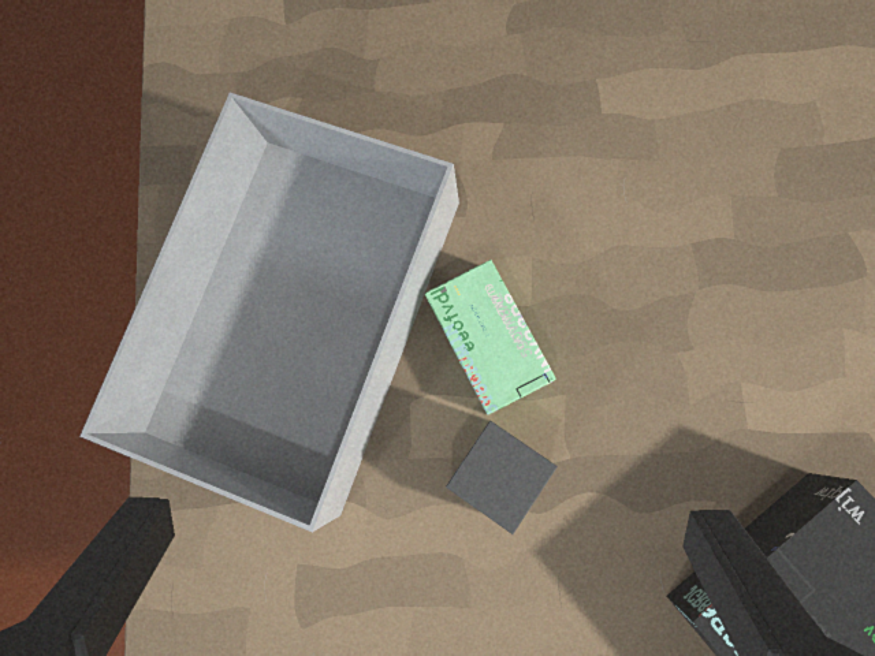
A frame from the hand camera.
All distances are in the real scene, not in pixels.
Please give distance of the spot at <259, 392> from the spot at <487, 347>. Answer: 0.168 m
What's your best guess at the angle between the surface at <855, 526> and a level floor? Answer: 0 deg
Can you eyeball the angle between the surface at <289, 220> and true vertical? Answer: 90 deg
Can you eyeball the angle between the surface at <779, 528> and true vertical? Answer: 0 deg
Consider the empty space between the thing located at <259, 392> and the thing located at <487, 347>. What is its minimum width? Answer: 0.005 m
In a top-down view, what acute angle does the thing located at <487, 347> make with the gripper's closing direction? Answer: 62 deg
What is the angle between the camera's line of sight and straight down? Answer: 10 deg
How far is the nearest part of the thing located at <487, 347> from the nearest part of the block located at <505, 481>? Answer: 0.004 m
